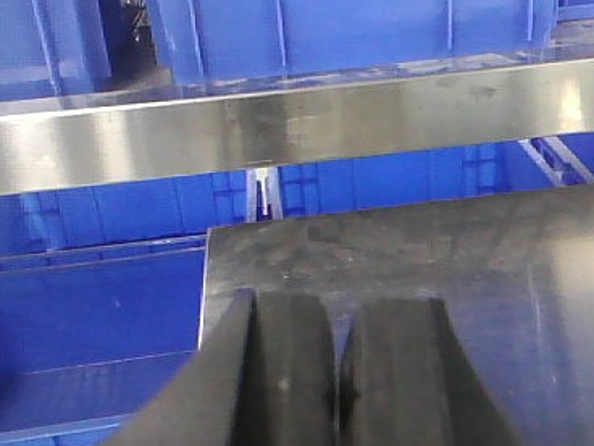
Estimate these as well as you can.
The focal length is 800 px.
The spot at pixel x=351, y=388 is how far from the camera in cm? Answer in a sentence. The range from the camera to the spot at pixel x=351, y=388 is 9.5cm.
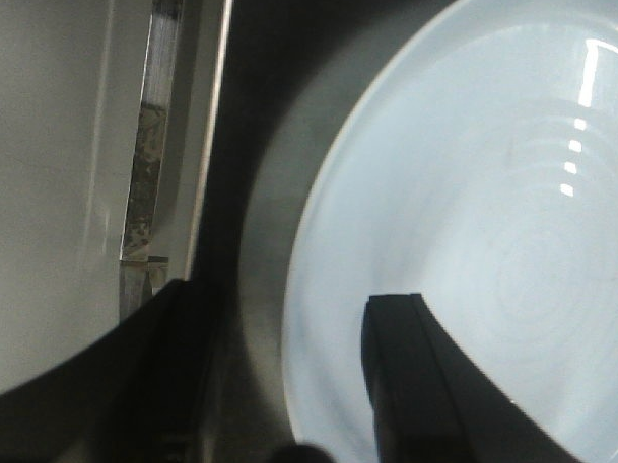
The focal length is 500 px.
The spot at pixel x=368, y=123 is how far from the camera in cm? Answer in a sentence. The range from the camera to the spot at pixel x=368, y=123 is 13.2cm.
